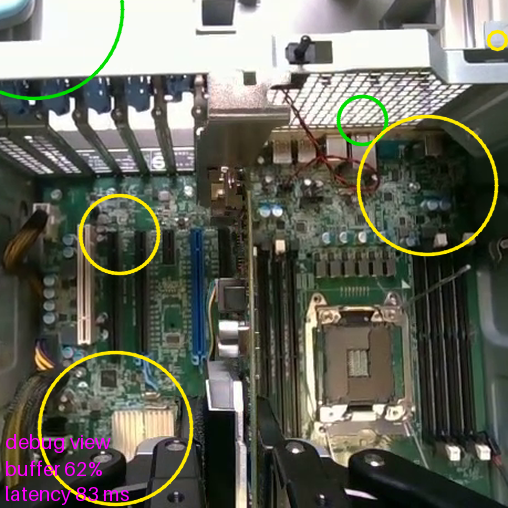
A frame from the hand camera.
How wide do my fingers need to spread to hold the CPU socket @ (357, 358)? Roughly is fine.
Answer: Approx. 7 cm.
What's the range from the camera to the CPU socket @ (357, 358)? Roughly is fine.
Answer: Approx. 32 cm.
